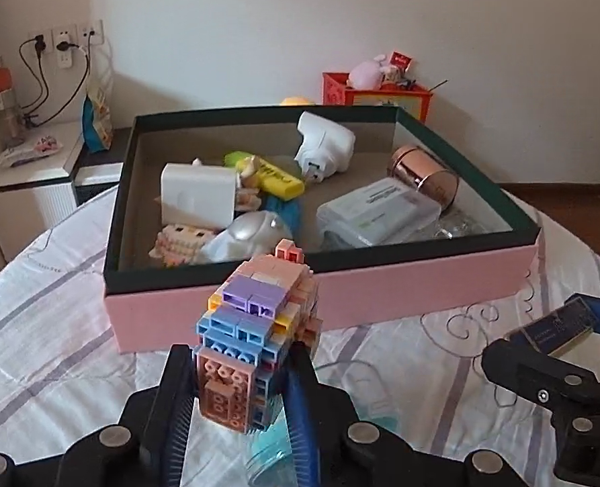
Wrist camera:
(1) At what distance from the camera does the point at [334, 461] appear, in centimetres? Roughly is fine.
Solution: 7 cm.
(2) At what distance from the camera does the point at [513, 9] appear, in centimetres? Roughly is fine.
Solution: 138 cm.
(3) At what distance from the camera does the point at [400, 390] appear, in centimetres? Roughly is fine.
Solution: 21 cm.
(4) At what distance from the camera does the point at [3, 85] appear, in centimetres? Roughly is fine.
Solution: 96 cm.
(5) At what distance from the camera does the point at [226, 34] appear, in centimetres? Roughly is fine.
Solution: 120 cm.
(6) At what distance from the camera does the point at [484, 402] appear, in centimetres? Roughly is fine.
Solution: 21 cm.
